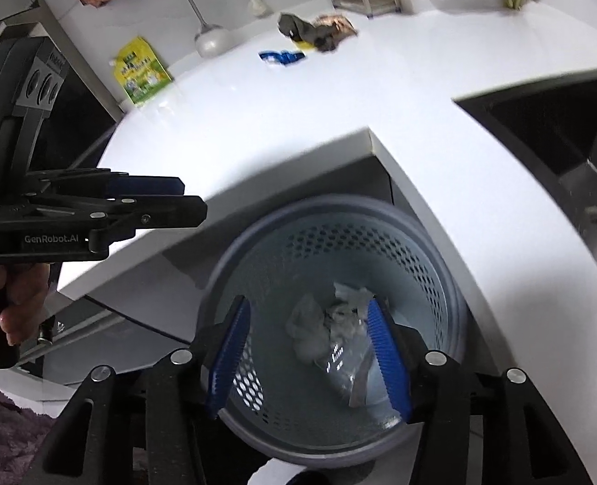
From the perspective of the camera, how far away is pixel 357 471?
613 millimetres

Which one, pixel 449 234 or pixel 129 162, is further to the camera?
pixel 129 162

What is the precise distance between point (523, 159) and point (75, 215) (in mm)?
294

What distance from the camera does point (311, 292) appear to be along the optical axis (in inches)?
17.13

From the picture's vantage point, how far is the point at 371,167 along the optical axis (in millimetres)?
311

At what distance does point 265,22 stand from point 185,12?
0.717 feet

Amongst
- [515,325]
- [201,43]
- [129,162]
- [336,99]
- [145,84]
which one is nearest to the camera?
[515,325]

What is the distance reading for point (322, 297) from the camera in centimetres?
44.9

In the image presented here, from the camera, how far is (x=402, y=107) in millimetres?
247

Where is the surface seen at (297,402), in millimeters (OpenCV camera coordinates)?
(-3, 224, 351)

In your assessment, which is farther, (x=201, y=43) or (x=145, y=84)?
(x=145, y=84)

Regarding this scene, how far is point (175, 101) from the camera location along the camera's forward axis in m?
0.498

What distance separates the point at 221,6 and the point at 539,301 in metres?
0.822

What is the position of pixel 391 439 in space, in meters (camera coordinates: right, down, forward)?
(0.070, 0.152, 0.169)

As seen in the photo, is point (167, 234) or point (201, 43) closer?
point (167, 234)

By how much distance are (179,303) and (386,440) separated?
0.407 metres

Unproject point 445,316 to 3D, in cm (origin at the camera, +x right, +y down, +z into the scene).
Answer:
(12.6, 6.4, 21.4)

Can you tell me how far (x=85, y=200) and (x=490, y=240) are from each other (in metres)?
0.236

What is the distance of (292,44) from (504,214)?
1.616 ft

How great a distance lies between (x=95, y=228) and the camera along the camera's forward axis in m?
0.096

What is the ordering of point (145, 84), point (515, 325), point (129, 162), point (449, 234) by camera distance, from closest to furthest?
point (515, 325) < point (449, 234) < point (129, 162) < point (145, 84)

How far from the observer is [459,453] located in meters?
0.041

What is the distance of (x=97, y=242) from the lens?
0.319 feet
